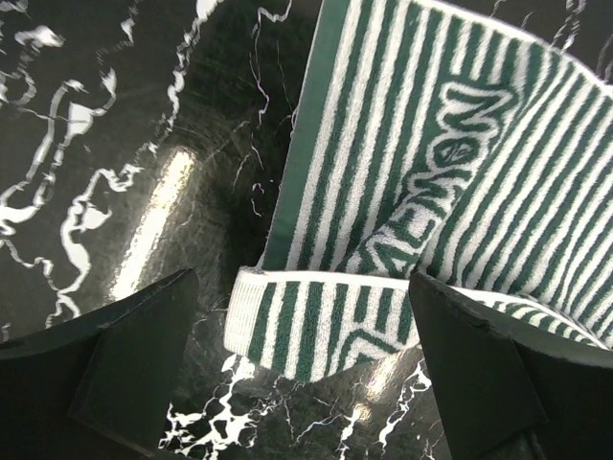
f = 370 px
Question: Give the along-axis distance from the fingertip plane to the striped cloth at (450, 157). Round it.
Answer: Approx. 13 centimeters.

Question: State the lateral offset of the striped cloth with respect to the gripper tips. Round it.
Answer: It comes to 10 centimeters right.

